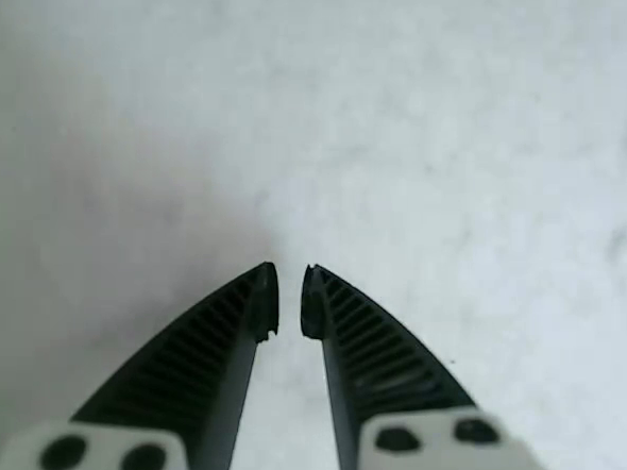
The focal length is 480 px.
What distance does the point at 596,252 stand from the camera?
0.186 metres

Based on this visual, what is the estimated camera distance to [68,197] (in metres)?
0.141

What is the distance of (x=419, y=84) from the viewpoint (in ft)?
0.556

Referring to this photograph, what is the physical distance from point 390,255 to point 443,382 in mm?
73

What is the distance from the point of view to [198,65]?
15.1 cm

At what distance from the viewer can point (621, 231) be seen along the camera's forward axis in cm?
18.6

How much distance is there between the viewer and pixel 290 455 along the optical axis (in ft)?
0.506

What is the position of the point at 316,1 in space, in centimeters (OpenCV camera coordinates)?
(0.1, -7.8, 15.9)

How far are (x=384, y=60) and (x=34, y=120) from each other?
0.367 ft

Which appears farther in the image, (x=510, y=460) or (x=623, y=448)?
(x=623, y=448)

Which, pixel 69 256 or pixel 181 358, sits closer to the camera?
pixel 181 358

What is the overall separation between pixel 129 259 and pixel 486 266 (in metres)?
0.122

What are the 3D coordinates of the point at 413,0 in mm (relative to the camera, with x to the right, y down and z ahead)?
(35, -83, 168)

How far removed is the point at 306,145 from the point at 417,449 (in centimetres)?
10.4

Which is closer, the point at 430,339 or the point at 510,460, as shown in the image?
the point at 510,460

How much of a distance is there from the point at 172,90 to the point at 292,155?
42 mm

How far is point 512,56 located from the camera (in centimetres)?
17.7

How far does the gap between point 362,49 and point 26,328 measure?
0.136 meters

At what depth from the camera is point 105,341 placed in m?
0.142

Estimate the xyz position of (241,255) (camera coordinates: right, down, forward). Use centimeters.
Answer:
(-2.3, 0.7, 15.1)

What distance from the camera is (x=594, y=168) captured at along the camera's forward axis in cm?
18.6
